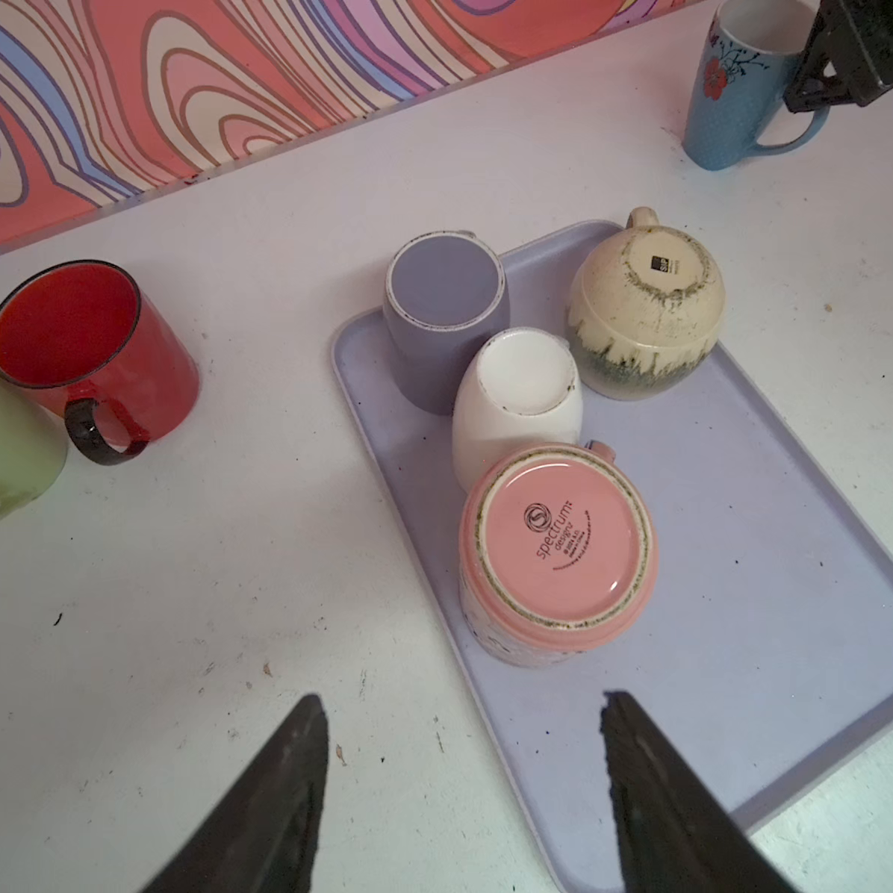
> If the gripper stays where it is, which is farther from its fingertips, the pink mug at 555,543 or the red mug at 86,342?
red mug
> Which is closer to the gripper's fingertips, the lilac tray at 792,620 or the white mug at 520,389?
white mug
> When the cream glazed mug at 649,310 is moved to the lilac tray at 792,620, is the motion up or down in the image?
down
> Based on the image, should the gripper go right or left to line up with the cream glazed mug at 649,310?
right
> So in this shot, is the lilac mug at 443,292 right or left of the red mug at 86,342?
right
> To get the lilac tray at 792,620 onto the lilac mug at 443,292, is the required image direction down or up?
up
